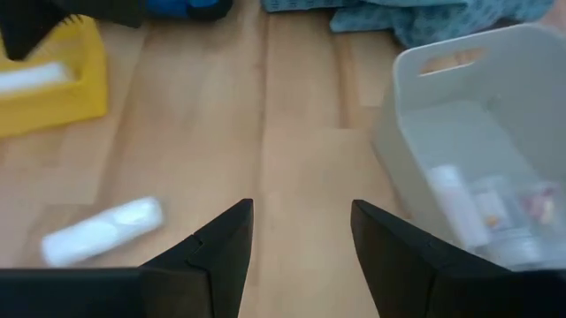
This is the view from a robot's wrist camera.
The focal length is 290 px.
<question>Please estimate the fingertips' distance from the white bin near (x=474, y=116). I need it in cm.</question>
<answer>24.9 cm.</answer>
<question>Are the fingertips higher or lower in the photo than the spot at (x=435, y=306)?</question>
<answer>Higher.</answer>
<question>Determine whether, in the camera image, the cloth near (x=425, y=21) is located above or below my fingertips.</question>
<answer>Above.</answer>
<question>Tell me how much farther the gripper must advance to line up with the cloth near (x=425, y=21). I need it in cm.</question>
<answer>21.0 cm.</answer>
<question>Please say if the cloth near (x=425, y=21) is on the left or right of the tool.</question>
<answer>Right.</answer>
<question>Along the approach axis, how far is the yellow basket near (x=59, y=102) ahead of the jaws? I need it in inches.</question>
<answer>5.6 in.</answer>
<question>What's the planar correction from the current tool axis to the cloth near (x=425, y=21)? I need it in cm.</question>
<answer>Right by 13.0 cm, then up by 8.5 cm.</answer>
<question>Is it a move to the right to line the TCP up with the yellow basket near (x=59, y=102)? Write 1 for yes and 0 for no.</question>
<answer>0</answer>
